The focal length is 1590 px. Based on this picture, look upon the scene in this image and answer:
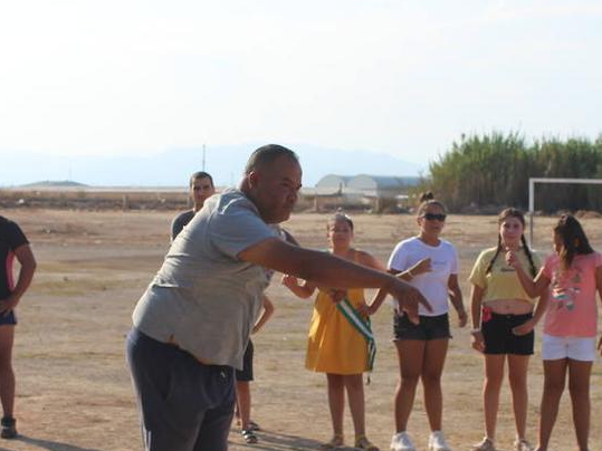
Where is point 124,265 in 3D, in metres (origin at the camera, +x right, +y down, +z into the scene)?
(-3.93, 0.89, 35.31)

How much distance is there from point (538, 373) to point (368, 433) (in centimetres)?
422

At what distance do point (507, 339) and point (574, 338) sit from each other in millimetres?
577

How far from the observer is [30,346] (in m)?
18.1

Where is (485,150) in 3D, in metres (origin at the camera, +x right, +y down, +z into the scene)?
(8.79, -3.58, 75.88)

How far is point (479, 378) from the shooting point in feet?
51.2

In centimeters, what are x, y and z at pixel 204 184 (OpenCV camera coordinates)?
(-72, -30, 1188)

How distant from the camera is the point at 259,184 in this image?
20.7ft

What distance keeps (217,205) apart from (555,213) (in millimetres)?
61413

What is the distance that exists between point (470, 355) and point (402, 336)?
6.35m

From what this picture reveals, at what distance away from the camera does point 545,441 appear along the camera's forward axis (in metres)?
11.0

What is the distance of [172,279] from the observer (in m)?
6.32

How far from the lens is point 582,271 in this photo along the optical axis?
36.8ft

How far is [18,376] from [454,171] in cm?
6176

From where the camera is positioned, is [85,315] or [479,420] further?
[85,315]

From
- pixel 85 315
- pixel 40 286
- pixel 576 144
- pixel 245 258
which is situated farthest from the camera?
pixel 576 144

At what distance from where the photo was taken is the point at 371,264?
11864mm

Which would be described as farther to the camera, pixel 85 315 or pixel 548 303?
pixel 85 315

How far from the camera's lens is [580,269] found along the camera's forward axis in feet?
36.8

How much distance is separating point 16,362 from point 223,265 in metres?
10.8

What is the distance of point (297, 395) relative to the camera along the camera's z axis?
14.3 metres

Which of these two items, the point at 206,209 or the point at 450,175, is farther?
the point at 450,175

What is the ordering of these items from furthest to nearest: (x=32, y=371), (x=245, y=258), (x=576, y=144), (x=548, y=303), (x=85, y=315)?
(x=576, y=144)
(x=85, y=315)
(x=32, y=371)
(x=548, y=303)
(x=245, y=258)
